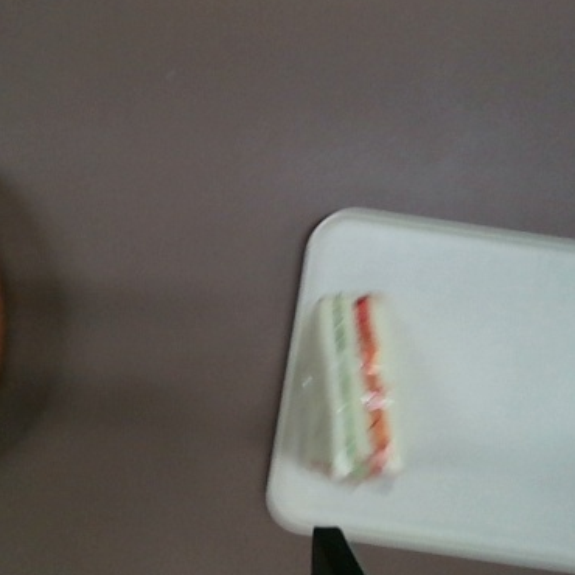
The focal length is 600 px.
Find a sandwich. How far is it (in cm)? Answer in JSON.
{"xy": [353, 386], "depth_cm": 42.9}
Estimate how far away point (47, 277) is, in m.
0.490
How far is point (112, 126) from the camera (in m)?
0.475
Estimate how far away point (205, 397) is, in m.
0.499
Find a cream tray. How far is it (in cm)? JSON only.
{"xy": [563, 383], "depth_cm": 48.6}
